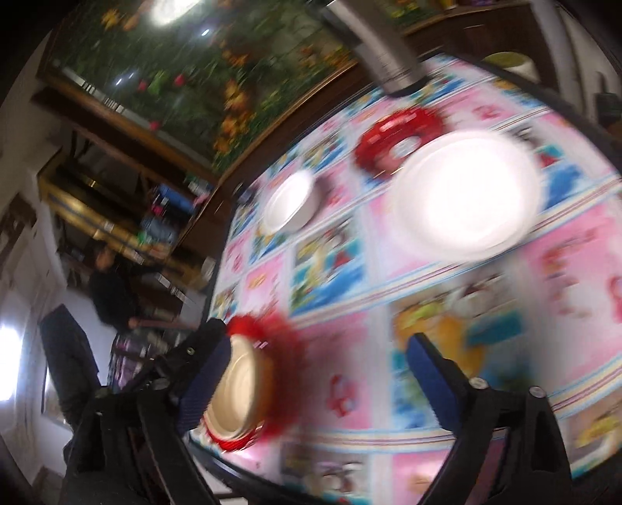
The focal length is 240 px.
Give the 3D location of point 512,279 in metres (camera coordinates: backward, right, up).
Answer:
(-0.155, 0.168, -0.010)

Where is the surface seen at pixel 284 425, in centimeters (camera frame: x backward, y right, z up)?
(-24.9, -4.1, -19.8)

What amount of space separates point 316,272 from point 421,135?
26.6 cm

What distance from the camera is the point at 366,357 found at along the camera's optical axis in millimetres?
227

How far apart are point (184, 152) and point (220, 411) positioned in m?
1.62

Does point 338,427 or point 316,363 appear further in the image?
point 316,363

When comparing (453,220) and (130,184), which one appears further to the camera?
(130,184)

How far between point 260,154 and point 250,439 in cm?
144.8

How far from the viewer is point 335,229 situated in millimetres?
351

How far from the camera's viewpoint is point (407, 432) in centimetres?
16.0

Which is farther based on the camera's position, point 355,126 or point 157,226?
point 157,226

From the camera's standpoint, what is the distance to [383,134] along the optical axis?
13.72 inches

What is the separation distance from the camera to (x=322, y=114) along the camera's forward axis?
1130 mm

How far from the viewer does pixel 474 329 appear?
0.17 metres

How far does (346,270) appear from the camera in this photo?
30.1 centimetres

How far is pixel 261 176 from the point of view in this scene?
0.73m

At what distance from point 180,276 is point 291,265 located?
2.34m

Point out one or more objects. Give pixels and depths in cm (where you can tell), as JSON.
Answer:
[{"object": "white bowls", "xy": [289, 202], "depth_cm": 45.4}, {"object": "person", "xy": [113, 287]}]
